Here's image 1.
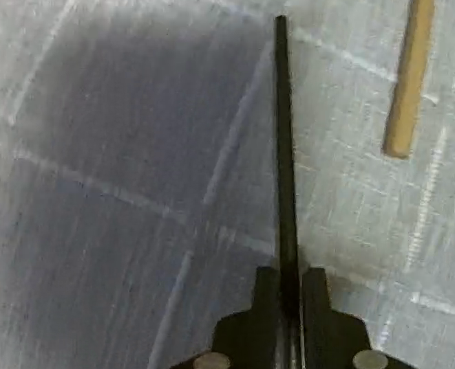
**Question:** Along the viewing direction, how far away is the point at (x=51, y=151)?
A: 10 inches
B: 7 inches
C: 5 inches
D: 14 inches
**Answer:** C

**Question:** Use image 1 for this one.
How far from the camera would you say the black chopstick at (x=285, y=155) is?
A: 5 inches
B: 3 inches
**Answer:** A

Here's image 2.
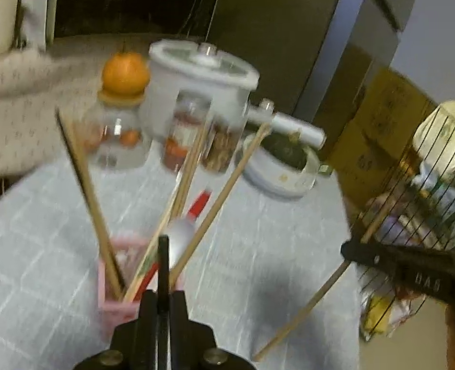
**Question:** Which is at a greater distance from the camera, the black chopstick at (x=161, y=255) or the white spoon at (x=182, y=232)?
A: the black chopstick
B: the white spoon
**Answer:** B

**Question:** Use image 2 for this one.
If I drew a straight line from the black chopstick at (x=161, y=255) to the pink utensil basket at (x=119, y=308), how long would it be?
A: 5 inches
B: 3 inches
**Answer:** A

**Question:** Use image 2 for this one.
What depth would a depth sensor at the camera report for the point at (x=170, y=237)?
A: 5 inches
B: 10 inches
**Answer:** B

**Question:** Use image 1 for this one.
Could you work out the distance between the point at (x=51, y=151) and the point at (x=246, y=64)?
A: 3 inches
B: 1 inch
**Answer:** A

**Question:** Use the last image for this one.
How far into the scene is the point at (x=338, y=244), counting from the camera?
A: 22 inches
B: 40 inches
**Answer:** A

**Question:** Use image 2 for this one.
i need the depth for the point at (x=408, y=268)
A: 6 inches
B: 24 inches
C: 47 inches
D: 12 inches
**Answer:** A

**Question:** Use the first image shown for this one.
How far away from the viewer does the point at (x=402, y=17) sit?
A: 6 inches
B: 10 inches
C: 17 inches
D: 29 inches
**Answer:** A

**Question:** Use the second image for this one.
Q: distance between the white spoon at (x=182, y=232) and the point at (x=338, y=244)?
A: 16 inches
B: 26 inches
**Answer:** A

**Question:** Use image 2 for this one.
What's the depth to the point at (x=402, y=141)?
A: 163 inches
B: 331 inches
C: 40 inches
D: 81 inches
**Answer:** C

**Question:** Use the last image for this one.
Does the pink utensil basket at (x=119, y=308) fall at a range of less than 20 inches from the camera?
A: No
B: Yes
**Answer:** B

